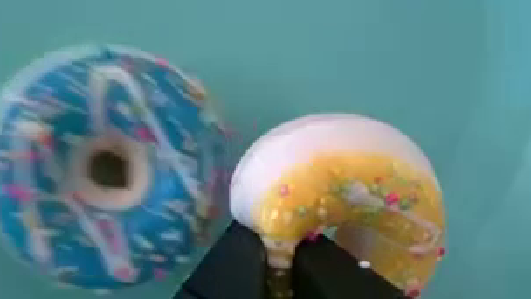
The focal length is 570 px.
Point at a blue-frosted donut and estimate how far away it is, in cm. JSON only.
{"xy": [103, 149], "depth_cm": 11.0}
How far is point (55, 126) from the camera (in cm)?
10.6
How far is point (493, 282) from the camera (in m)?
0.13
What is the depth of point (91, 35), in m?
0.12
